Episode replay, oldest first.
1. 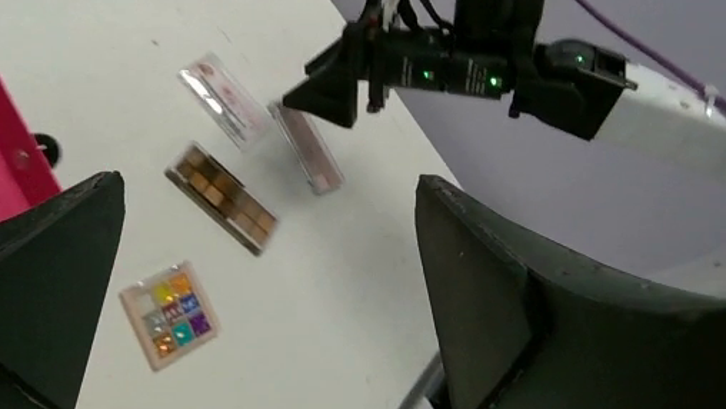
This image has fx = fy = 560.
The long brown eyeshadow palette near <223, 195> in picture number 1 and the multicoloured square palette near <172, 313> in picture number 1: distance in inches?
Straight line: 5.5 inches.
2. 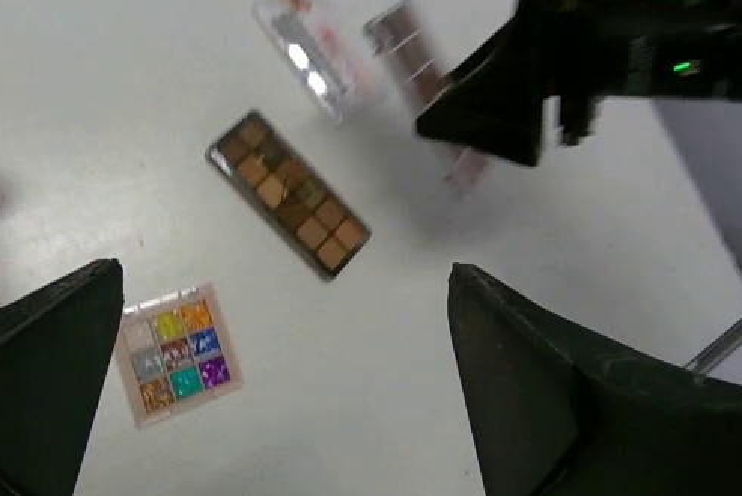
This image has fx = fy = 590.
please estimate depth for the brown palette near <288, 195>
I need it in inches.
17.1 inches.
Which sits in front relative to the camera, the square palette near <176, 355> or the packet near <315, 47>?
The square palette is in front.
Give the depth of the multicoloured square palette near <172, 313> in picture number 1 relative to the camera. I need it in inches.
Its depth is about 19.2 inches.
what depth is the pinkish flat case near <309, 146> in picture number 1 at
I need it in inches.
Roughly 28.1 inches.
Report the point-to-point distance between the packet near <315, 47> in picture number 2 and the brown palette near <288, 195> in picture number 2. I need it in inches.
I get 5.2 inches.
